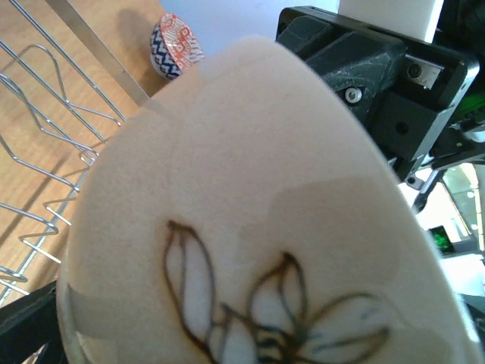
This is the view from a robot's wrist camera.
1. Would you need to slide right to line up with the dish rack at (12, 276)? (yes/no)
No
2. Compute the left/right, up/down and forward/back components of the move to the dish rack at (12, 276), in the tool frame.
17.4 cm to the left, 9.1 cm down, 9.4 cm forward
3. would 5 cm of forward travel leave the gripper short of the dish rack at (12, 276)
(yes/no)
Yes
